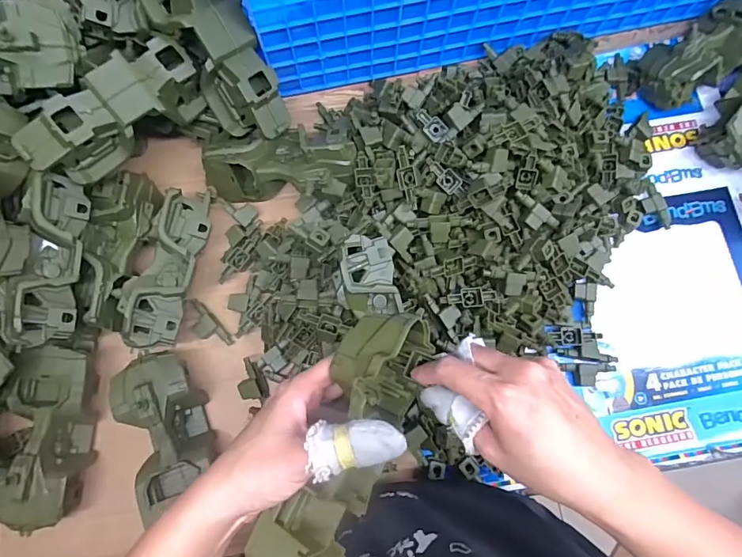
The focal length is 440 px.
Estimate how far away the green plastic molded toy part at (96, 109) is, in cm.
45.2
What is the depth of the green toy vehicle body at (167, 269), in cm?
47.5
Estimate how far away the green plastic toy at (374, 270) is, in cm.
44.7
